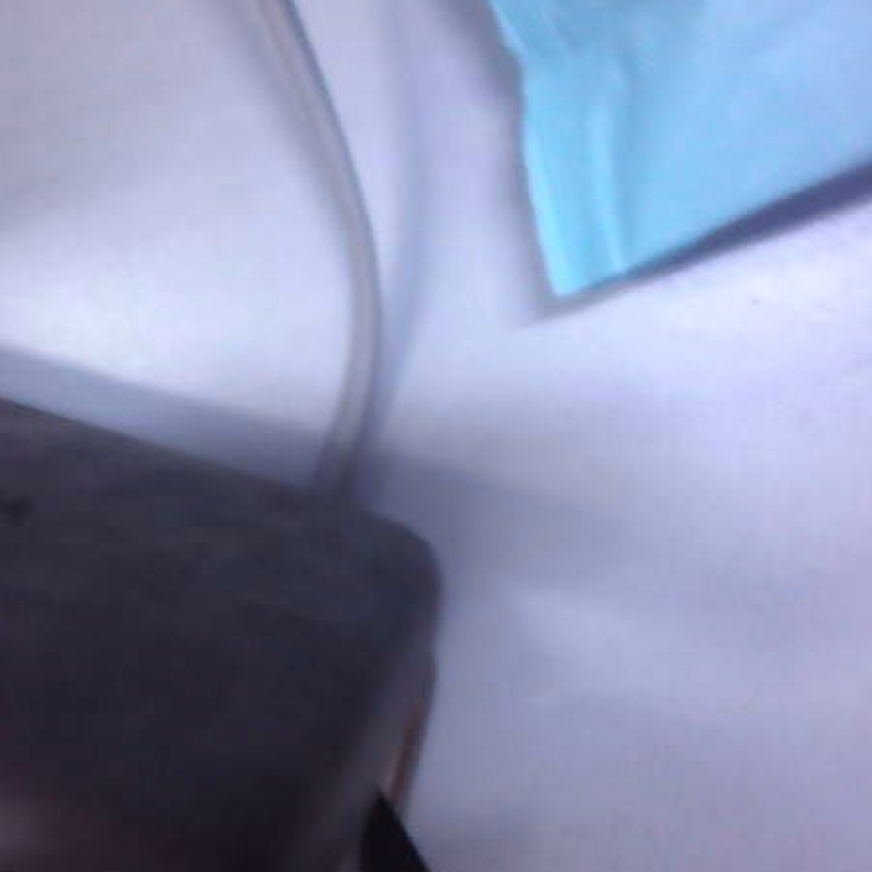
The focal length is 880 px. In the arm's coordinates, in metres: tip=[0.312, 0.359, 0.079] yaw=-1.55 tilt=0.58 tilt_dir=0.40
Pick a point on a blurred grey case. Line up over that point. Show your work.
Blurred grey case: at (39, 631)
Going straight down, the gripper lands at: (331, 669)
Gap right in the picture: about -0.007 m
Gap up in the picture: about 0.021 m
Picture right, in the arm's axes = (cos(yaw), sin(yaw)) = (cos(-1.55), sin(-1.55)) = (0.021, -1.000)
Picture up, in the arm's axes = (-sin(yaw), cos(yaw)) = (1.000, 0.021)
Move = gap right * picture right + gap up * picture up = -0.007 * (0.021, -1.000) + 0.021 * (1.000, 0.021) = (0.021, 0.007) m
Target = tip + move = (0.312, 0.359) + (0.021, 0.007) = (0.333, 0.366) m
Length of the move = sqrt(0.021^2 + 0.007^2) = 0.022 m
Lined up before the move (within 0.02 m)? 0.022 >= 0.02, so no
